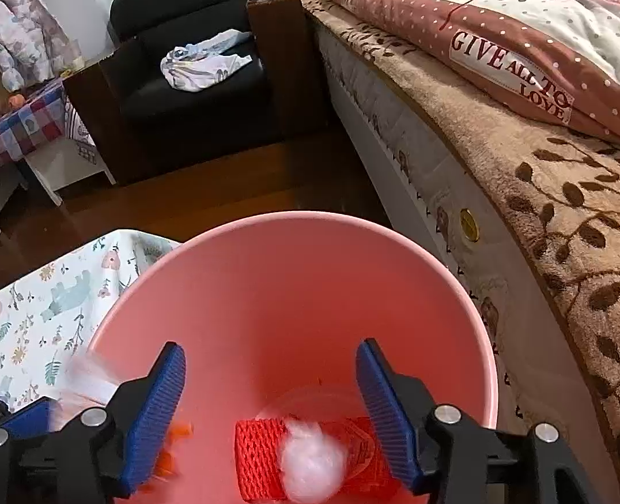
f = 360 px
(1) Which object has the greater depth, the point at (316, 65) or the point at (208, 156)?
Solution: the point at (208, 156)
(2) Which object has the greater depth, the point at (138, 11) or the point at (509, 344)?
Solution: the point at (138, 11)
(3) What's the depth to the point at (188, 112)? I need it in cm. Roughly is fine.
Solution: approximately 112 cm
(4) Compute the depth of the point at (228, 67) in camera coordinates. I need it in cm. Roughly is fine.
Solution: approximately 106 cm
